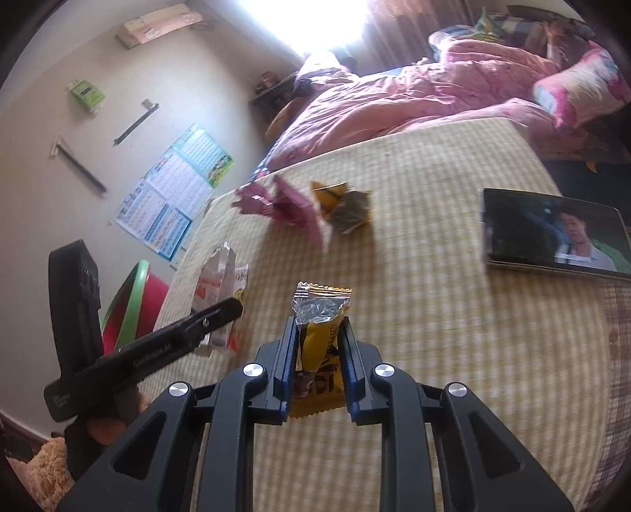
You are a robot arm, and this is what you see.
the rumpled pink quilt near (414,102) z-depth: 71.4 centimetres
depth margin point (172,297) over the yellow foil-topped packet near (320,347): 25.8 centimetres
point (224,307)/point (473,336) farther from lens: point (224,307)
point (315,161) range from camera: 35.0 centimetres
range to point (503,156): 18.5 centimetres
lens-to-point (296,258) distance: 25.4 centimetres
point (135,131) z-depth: 128.1 centimetres
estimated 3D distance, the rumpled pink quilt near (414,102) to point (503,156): 75.1 centimetres
